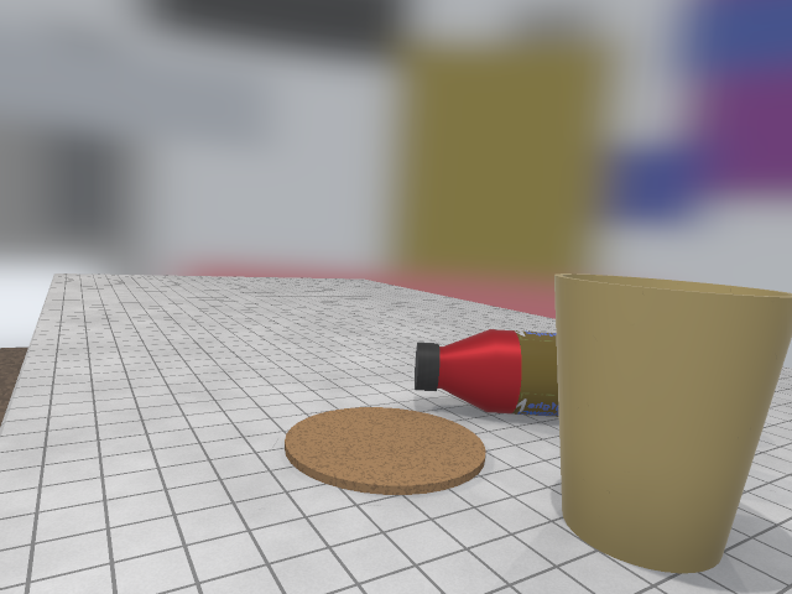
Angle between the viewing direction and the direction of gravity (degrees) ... 84
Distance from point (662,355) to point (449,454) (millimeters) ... 119
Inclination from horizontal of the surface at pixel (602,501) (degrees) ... 83
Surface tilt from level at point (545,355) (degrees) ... 52
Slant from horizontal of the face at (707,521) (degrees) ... 83
